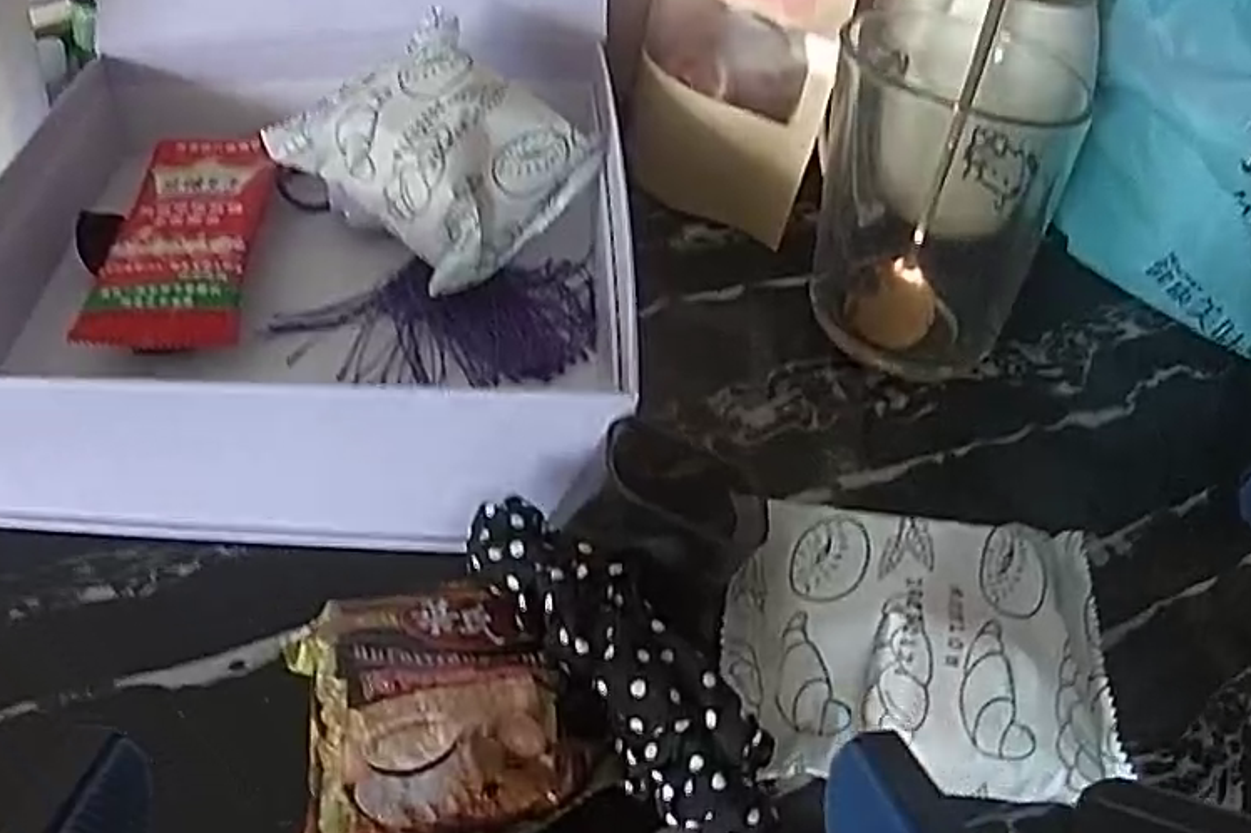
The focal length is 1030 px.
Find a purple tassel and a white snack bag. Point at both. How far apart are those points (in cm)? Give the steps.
Purple tassel: pixel (489, 338), depth ≈ 35.2 cm
White snack bag: pixel (447, 154), depth ≈ 34.2 cm
Offset in the image plane ≈ 6.4 cm
Depth offset = 35.2 - 34.2 = 1.0 cm
Distance = √(offset in the image plane² + depth offset²) = √(6.4² + 1.0²) = 6.5 cm
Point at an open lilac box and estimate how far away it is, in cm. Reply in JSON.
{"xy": [238, 455], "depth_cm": 27.6}
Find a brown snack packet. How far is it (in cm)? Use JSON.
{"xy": [430, 765], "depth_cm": 19.9}
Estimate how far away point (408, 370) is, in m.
0.344
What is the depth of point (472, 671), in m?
0.218
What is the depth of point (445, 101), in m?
0.342
